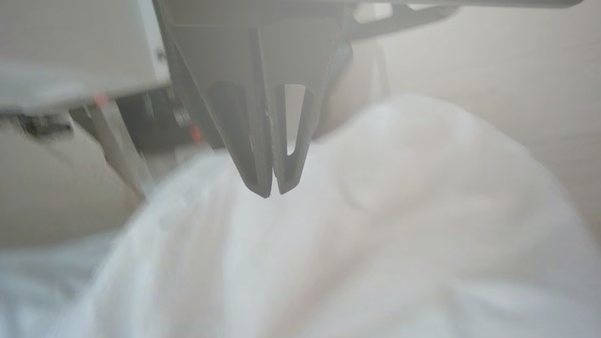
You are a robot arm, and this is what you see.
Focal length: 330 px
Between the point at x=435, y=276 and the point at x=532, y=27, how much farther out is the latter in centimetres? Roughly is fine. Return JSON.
{"estimate_cm": 54}
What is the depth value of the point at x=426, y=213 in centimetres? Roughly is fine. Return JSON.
{"estimate_cm": 21}
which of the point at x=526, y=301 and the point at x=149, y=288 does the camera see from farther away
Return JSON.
{"estimate": "point at x=526, y=301"}
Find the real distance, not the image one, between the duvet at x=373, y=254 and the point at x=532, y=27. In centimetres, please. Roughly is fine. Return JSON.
{"estimate_cm": 83}
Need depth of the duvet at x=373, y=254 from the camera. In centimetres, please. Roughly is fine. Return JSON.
{"estimate_cm": 21}
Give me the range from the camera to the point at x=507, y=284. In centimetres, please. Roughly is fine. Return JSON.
{"estimate_cm": 24}
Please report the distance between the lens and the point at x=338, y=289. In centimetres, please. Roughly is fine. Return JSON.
{"estimate_cm": 21}
